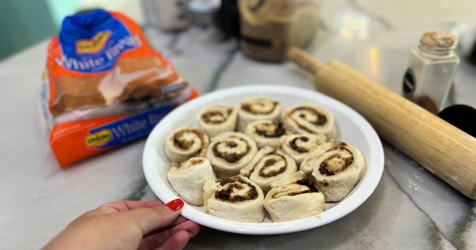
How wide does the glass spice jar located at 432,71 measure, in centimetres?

roughly 5.9 centimetres

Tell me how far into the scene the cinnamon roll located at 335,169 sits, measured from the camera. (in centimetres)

roughly 50.9 centimetres

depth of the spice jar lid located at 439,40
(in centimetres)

roughly 57.7 centimetres

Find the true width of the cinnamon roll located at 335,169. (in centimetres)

roughly 6.0 centimetres

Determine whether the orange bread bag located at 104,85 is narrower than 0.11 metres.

no

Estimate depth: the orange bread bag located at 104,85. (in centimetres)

roughly 64.1 centimetres

